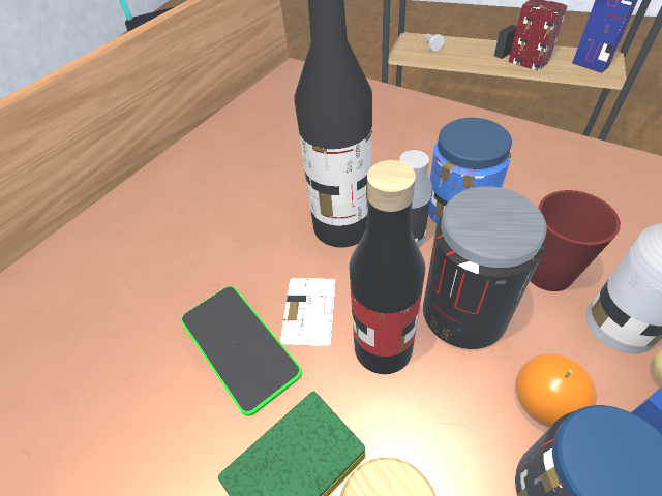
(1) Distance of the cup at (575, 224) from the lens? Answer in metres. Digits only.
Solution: 0.464
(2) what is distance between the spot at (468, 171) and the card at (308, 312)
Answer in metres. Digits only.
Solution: 0.231
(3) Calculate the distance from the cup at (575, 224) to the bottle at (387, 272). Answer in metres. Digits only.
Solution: 0.271
